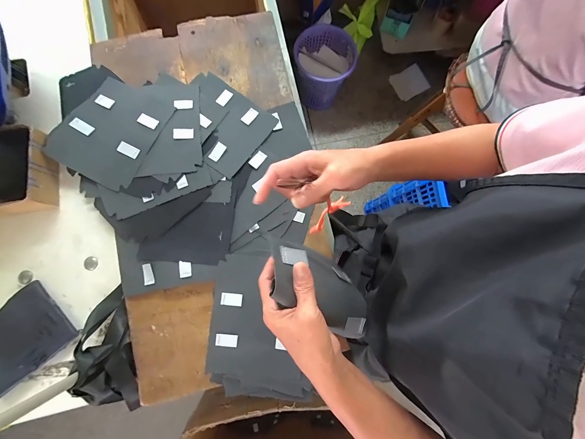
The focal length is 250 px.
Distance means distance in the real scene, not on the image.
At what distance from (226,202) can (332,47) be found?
1.194 metres

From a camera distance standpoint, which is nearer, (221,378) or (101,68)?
(221,378)

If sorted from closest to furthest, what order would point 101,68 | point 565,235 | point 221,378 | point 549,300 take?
point 549,300 → point 565,235 → point 221,378 → point 101,68

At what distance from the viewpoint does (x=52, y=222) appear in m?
0.489

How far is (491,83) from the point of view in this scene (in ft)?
2.134

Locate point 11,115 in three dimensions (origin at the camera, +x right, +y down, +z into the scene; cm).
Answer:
(-57.5, -21.2, 50.4)

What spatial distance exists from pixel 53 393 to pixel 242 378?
0.259 meters

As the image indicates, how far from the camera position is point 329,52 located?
1.248m

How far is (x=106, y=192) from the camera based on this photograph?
0.466 meters

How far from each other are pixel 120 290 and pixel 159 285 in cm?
8.0

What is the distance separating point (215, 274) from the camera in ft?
1.458

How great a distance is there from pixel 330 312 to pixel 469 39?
1.601m

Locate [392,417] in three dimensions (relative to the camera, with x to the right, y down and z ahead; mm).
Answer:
(99, 197, 246)

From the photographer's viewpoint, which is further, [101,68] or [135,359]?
[101,68]

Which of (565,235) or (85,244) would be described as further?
(85,244)

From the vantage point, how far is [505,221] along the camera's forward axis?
7.22 inches

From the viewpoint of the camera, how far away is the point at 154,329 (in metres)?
0.451

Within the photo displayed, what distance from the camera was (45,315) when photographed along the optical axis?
442 mm

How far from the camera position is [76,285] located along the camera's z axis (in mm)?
459

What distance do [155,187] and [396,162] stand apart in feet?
1.385

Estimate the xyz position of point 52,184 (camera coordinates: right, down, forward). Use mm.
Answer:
(-456, -67, 469)

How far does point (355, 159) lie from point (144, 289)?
425mm

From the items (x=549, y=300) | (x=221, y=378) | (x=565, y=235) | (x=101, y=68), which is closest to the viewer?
(x=549, y=300)
